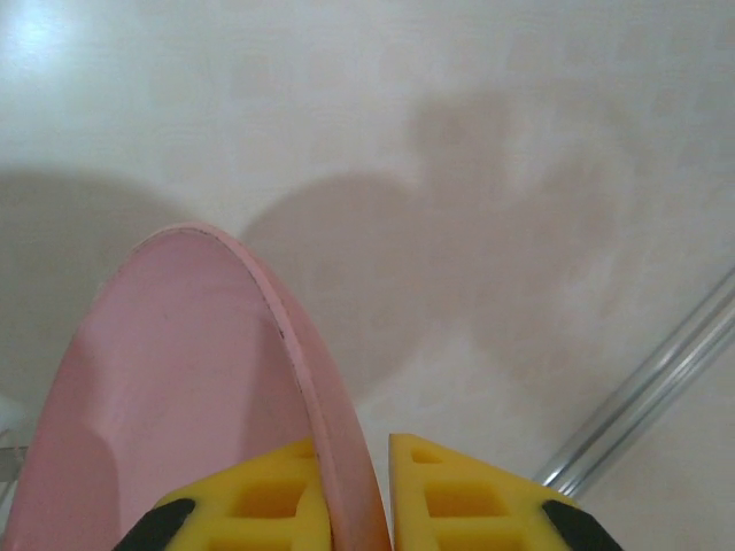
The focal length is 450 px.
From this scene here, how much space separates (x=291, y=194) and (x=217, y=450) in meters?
0.20

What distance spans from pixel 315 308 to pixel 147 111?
17.3cm

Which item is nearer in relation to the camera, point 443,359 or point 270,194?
point 270,194

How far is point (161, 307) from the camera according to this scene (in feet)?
0.51

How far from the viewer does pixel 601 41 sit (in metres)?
0.33

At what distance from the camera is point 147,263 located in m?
0.15

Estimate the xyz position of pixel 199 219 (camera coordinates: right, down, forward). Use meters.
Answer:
(-0.112, -0.040, 0.300)

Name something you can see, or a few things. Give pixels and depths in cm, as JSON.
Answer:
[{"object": "pink plate", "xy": [173, 379], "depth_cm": 15.9}, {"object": "pale wall", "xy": [482, 126], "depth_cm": 33.0}, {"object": "metal post", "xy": [643, 389], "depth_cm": 48.3}]

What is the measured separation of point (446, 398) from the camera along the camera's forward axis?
426mm

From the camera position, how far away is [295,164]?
30.3 cm

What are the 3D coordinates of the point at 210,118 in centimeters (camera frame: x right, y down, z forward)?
(-9.7, -9.9, 27.8)

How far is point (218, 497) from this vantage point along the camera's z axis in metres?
0.06

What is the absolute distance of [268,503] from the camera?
71 mm

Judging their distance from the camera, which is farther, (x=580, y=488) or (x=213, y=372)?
(x=580, y=488)

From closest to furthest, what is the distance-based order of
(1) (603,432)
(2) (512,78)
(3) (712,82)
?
1. (2) (512,78)
2. (3) (712,82)
3. (1) (603,432)

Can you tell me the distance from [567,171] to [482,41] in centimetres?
12.8

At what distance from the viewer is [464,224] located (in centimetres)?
35.8

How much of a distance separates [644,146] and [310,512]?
1.397 feet
